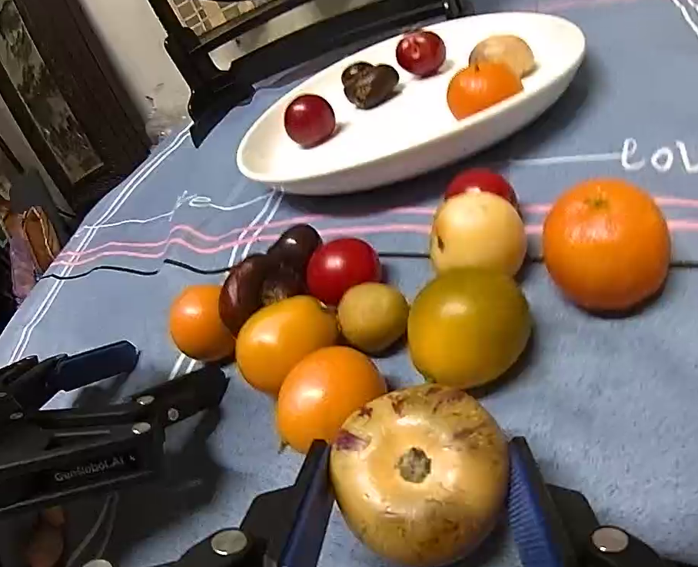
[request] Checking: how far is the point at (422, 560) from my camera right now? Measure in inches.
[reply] The depth is 3.7 inches.
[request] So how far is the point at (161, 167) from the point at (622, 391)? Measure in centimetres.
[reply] Just about 56.3 centimetres.
